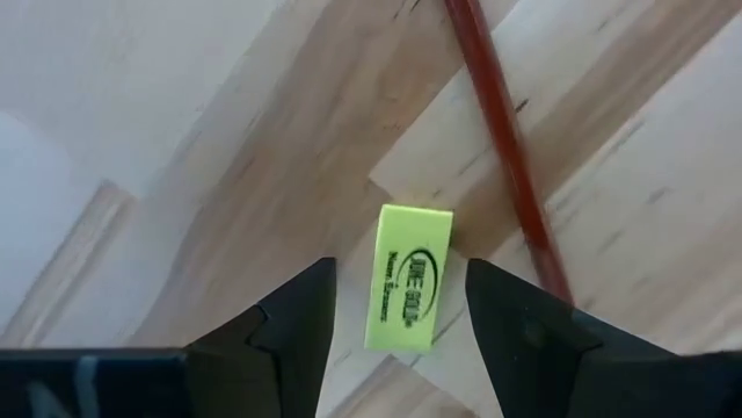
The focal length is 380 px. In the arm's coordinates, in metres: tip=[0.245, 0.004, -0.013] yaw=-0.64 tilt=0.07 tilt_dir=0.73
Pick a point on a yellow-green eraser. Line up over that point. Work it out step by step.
Yellow-green eraser: at (408, 279)
Spot straight below the gripper: (408, 276)
Error right in the picture ≈ 0.001 m
Error up in the picture ≈ -0.001 m
Picture right, in the arm's axes = (cos(yaw), sin(yaw)) = (cos(-0.64), sin(-0.64)) = (0.802, -0.597)
Picture up, in the arm's axes = (-sin(yaw), cos(yaw)) = (0.597, 0.802)
Move = error right · picture right + error up · picture up = 0.001 · (0.802, -0.597) + (-0.001) · (0.597, 0.802) = (0.000, -0.001) m
Target = tip + move = (0.245, 0.004) + (0.000, -0.001) = (0.245, 0.003) m
Distance to move = √(0.000² + (-0.001)²) = 0.001 m
Lined up before the move (within 0.02 m)? 0.001 < 0.02, so yes
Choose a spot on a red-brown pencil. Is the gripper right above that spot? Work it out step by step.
Red-brown pencil: at (503, 151)
Spot straight below the gripper: (408, 276)
Error right in the picture ≈ 0.026 m
Error up in the picture ≈ 0.036 m
Picture right, in the arm's axes = (cos(yaw), sin(yaw)) = (cos(-0.64), sin(-0.64)) = (0.802, -0.597)
Picture up, in the arm's axes = (-sin(yaw), cos(yaw)) = (0.597, 0.802)
Move = error right · picture right + error up · picture up = 0.026 · (0.802, -0.597) + 0.036 · (0.597, 0.802) = (0.042, 0.013) m
Target = tip + move = (0.245, 0.004) + (0.042, 0.013) = (0.287, 0.017) m
Distance to move = √(0.042² + 0.013²) = 0.044 m
Lined up (within 0.02 m)? 0.044 ≥ 0.02, so no
